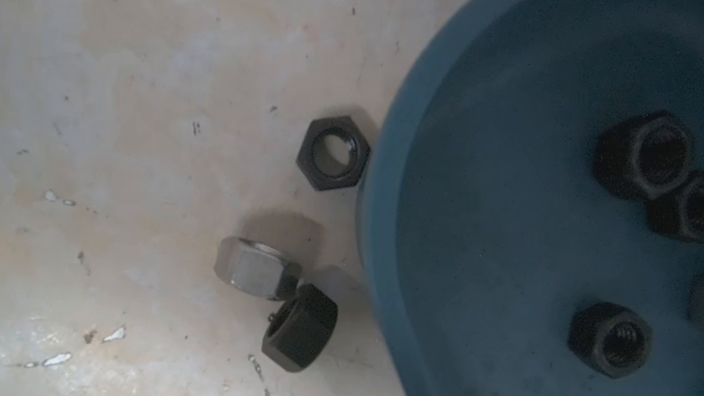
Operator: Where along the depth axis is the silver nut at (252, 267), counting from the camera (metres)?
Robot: The camera depth at the silver nut at (252, 267) is 0.135 m.
